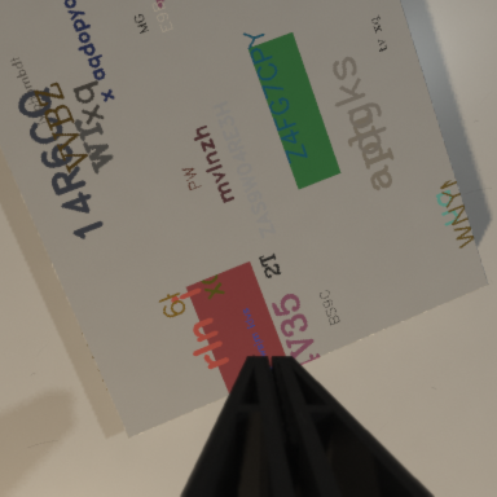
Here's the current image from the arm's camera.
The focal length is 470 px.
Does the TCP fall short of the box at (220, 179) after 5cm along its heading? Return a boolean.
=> True
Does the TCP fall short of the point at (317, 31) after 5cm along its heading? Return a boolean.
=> True
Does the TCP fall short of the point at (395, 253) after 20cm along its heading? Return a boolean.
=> False
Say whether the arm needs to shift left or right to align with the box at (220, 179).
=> Left, that's it.
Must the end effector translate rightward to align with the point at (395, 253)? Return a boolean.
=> True
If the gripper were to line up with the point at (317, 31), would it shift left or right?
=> That's right.
